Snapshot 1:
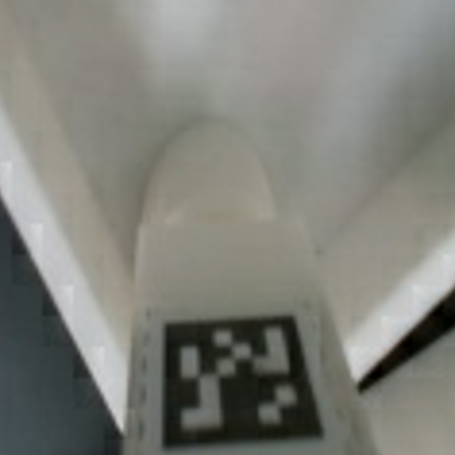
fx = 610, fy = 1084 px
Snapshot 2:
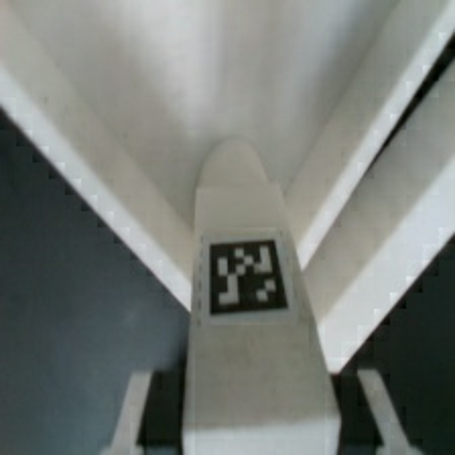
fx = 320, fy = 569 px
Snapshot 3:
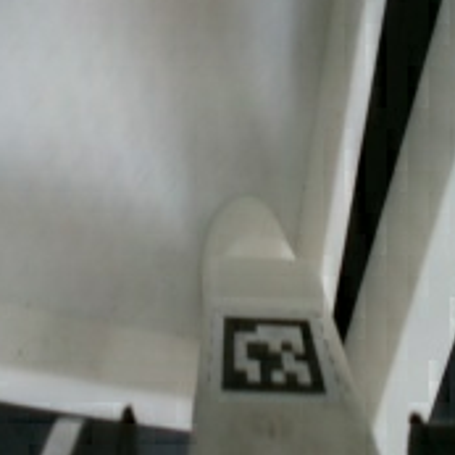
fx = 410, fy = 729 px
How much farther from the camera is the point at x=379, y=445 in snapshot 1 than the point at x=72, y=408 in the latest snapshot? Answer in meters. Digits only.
0.024
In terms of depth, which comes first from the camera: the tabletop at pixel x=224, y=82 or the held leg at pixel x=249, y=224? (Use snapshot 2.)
held leg
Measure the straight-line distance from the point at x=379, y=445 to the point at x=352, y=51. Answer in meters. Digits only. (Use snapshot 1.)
0.056
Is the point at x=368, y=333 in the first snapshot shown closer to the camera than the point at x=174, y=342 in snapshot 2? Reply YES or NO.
YES
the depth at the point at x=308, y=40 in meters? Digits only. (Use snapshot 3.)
0.144
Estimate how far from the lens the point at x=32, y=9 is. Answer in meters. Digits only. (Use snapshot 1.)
0.135
